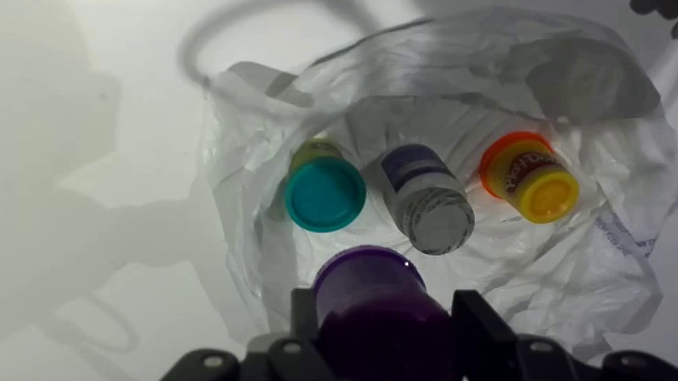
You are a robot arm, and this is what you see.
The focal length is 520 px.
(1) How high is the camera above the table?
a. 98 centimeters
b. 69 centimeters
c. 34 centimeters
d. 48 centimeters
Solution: c
